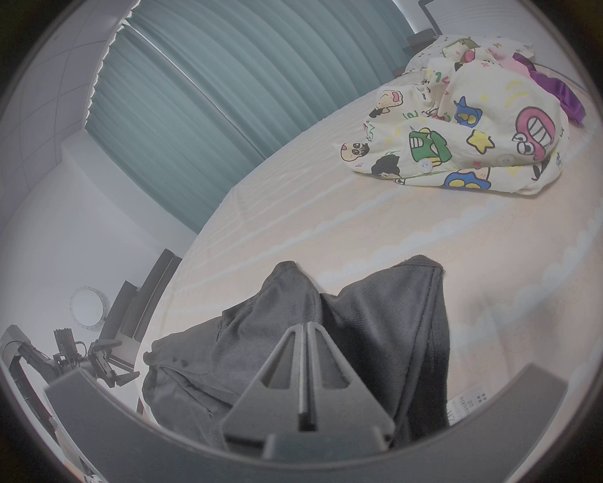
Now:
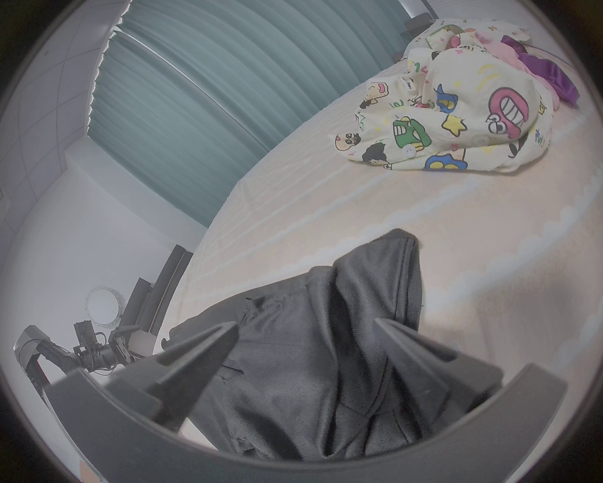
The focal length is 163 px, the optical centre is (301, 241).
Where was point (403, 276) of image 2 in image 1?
[430, 314]
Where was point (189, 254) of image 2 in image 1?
[178, 259]
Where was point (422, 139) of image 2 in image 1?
[440, 154]
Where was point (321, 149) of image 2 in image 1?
[321, 159]
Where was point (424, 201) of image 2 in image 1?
[445, 223]
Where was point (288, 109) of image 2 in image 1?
[287, 118]
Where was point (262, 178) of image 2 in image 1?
[257, 186]
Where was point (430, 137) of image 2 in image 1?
[451, 152]
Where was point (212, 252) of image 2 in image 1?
[201, 261]
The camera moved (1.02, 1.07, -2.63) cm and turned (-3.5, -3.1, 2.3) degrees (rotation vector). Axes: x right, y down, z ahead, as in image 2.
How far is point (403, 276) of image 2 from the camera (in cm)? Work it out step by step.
In image 1: (430, 314)
Lens distortion: too large to triangulate
Depth by eye ≈ 9.7 cm
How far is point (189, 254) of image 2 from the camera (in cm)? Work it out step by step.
In image 1: (178, 259)
Lens distortion: too large to triangulate
Depth by eye ≈ 198.0 cm
